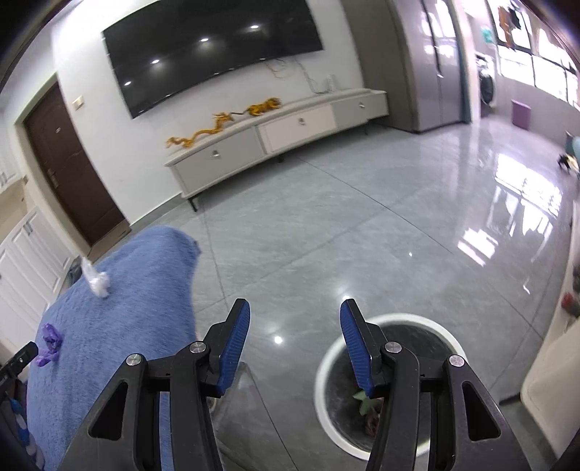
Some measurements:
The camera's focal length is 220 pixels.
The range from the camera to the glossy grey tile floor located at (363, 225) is 36 in.
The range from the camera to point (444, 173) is 42 in.
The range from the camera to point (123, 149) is 47 in.
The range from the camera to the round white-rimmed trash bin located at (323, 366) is 12 in.
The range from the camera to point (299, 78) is 57 in.
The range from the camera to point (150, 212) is 62 in.
